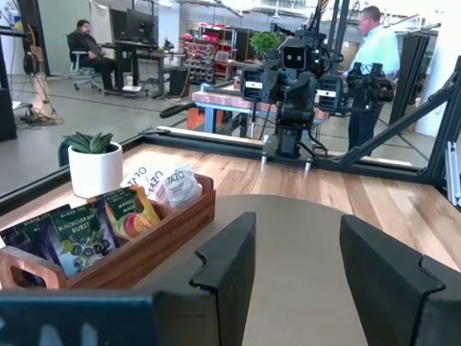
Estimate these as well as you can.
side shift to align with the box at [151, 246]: Left: 14.8 centimeters.
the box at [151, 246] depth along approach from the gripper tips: 19.6 centimeters.
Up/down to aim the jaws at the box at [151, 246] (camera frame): Down.
